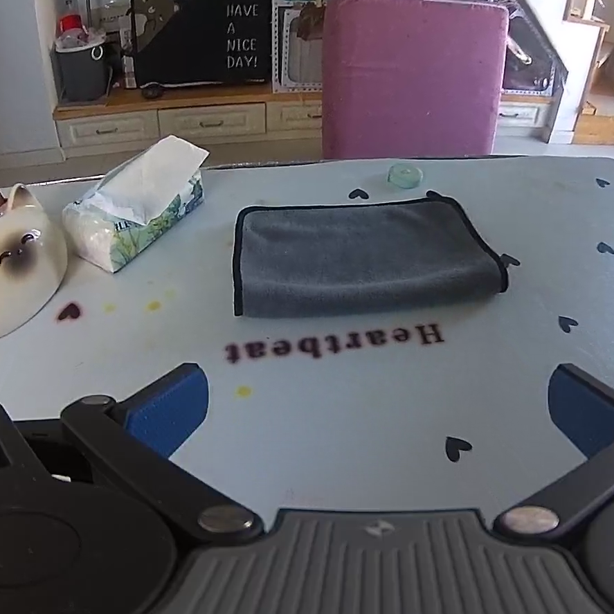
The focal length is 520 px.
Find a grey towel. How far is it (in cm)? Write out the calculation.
Location: (363, 258)
Opposite edges: (232, 266), (488, 245)
Size in the image = √((488 − 232)² + (266 − 245)²) = 257 px
Real size ≈ 29.6 cm
Distance from the camera = focal length × real size / size in the image = 520 × 29.6 / 257 = 59.9 cm
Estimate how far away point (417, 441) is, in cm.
42.4
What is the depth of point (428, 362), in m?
0.495
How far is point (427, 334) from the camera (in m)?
0.523
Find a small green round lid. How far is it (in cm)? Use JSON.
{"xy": [403, 175], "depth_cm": 74.1}
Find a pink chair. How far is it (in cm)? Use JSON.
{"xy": [414, 74], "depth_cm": 196.0}
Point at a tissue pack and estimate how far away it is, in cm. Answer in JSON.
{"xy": [137, 208], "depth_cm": 55.1}
